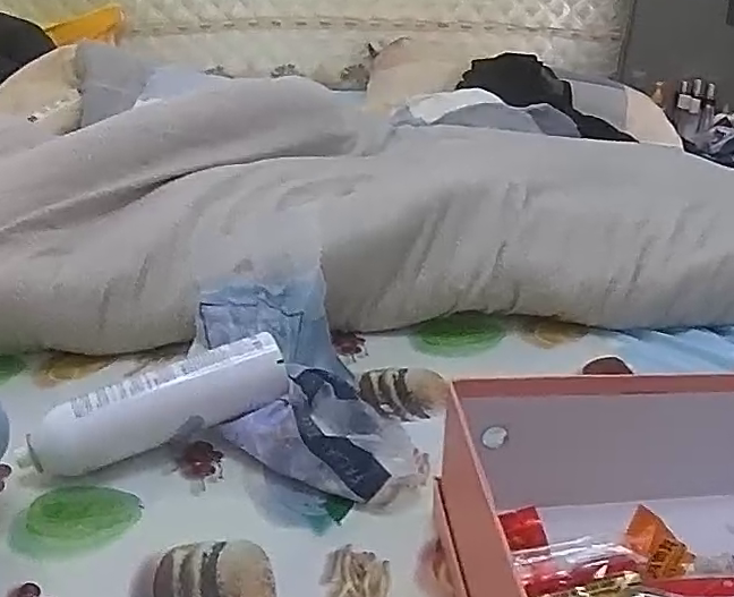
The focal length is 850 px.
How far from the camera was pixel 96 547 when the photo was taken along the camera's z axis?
57.9cm

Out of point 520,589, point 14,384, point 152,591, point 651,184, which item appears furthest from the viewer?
point 651,184

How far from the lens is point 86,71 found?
47.25 inches

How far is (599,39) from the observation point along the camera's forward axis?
2.071 meters

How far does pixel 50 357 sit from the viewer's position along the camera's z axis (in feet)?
2.720

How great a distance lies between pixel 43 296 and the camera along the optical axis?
2.570ft

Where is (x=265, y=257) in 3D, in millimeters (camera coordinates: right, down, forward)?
(-99, -41, 822)

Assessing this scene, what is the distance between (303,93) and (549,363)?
1.663 ft

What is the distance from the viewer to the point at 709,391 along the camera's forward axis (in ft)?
1.991

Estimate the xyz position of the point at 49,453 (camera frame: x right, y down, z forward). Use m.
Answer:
(-0.253, 0.112, 0.628)

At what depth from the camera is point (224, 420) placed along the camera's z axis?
681mm

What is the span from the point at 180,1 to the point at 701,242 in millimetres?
1434

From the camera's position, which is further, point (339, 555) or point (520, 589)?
point (339, 555)

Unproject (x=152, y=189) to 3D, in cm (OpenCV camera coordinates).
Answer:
(-23.6, -12.3, 90.8)

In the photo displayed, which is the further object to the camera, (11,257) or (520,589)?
(11,257)

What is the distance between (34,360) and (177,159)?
0.903ft

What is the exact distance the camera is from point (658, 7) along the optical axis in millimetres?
2066

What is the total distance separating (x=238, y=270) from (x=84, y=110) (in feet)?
1.730

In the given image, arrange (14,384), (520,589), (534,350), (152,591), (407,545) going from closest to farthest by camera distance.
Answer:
(520,589)
(152,591)
(407,545)
(14,384)
(534,350)

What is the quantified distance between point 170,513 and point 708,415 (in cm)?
42.1

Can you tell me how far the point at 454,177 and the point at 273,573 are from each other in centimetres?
52.1

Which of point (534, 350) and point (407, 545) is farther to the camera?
point (534, 350)

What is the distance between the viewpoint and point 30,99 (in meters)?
1.222
